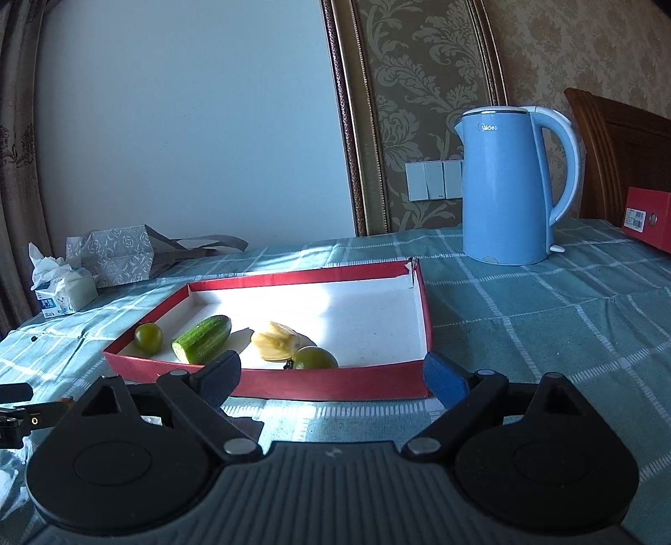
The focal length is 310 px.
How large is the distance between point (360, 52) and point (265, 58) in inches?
9.90

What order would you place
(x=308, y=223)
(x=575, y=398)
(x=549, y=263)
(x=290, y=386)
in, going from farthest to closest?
(x=308, y=223) → (x=549, y=263) → (x=290, y=386) → (x=575, y=398)

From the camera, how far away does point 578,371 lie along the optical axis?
0.609ft

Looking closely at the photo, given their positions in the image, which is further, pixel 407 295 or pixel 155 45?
pixel 155 45

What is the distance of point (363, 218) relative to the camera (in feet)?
2.338

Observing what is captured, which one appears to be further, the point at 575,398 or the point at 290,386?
the point at 290,386

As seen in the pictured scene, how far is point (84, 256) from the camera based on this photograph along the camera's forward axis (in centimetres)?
55.9

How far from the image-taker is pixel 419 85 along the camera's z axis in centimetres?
60.1

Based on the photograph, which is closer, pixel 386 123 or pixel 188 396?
pixel 188 396

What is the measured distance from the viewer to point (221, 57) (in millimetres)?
657

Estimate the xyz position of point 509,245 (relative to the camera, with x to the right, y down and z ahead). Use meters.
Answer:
(0.254, -0.049, 0.399)

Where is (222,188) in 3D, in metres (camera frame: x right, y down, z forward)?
(-0.296, -0.243, 0.784)

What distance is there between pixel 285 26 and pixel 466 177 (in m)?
0.613

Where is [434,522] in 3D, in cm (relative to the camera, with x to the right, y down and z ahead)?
(1.6, 3.8, 3.6)

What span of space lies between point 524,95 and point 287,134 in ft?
2.096

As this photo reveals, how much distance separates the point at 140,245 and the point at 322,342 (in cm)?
49.4

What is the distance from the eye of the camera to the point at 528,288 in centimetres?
33.2

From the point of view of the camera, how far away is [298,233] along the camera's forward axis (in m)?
0.791

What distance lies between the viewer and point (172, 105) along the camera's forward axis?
722 millimetres

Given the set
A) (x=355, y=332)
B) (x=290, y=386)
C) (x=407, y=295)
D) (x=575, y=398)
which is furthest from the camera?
(x=407, y=295)

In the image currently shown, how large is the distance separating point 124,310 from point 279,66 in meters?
0.660

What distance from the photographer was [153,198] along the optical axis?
82.4cm

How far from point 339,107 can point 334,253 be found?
343mm
